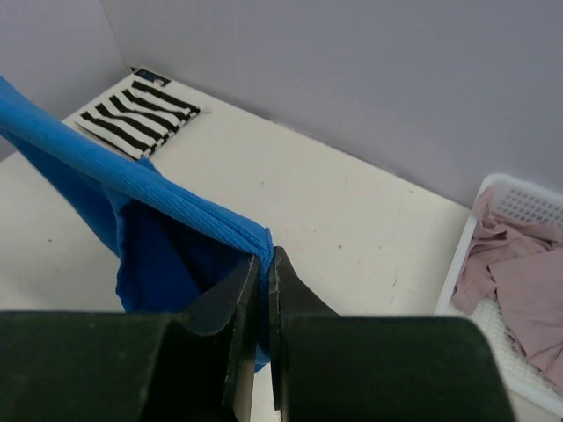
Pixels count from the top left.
**Question:** What is the distance between the spot at (150,296) and the spot at (386,196), measured point to point? Give it in centimetres.
**Answer:** roughly 58.4cm

**Question:** From this vantage point, how far off is the spot at (283,39)? Give it in centimetres.
**Answer:** I'd say 65.5cm.

**Question:** please estimate depth for the spot at (264,80)
Give it in centimetres.
**Answer:** 75.6cm from the camera.

**Question:** closest to cam between the spot at (276,281) and the spot at (386,196)?
**Answer:** The spot at (276,281), I think.

**Question:** Of the spot at (533,57) and the spot at (388,95), which has the smaller depth?
**Answer:** That's the spot at (533,57).

**Question:** What's the camera depth reading for the spot at (150,296)? Give it in centimetres.
**Answer:** 19.9cm, roughly.

